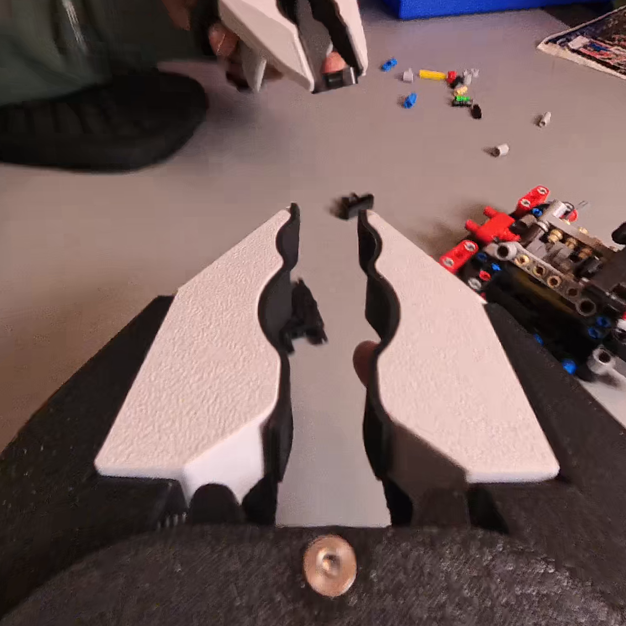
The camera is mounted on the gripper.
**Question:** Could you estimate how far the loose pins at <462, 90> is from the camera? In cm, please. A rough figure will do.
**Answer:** 34 cm

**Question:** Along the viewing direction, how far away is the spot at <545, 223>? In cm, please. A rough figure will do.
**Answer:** 21 cm

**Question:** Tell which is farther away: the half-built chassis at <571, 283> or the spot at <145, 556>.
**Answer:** The half-built chassis at <571, 283>

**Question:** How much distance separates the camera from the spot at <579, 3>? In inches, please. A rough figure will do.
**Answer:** 18 in

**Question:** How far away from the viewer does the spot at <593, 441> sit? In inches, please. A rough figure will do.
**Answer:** 3 in

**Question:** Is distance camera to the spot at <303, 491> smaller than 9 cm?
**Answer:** No

